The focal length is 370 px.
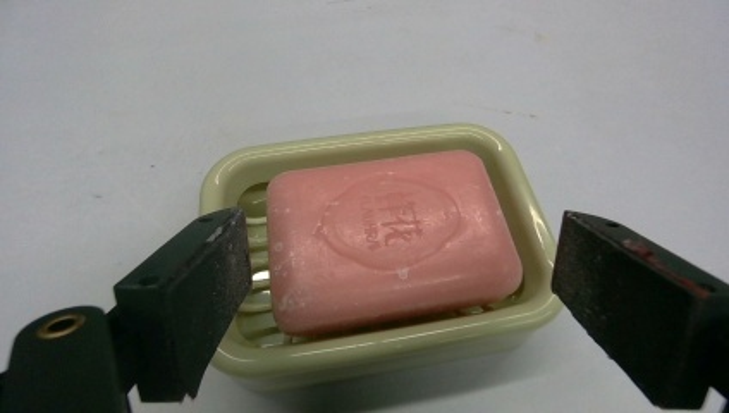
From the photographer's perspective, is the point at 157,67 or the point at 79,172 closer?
the point at 79,172

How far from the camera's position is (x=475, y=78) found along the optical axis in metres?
0.215

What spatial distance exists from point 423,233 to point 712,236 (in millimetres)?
148

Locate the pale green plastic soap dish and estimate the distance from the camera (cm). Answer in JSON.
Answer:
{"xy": [379, 343], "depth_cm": 11.1}

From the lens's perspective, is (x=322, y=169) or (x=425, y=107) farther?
(x=425, y=107)

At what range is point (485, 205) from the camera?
12.1cm

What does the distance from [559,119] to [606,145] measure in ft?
0.087

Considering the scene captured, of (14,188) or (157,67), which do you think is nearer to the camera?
(14,188)

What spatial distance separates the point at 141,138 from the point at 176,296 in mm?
156

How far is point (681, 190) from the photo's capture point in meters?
0.179

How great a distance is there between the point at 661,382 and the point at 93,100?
255mm

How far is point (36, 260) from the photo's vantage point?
0.506ft

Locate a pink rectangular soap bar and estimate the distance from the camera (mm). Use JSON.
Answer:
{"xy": [391, 236], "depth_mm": 115}

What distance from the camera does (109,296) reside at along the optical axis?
14.7cm

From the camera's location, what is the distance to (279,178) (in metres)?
0.126

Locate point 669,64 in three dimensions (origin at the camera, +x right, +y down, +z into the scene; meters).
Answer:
(0.186, -0.087, 0.226)

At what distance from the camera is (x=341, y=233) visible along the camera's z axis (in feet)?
0.376

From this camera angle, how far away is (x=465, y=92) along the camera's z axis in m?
0.209

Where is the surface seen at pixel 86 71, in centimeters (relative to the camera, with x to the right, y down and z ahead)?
(-15.8, -7.7, 21.1)
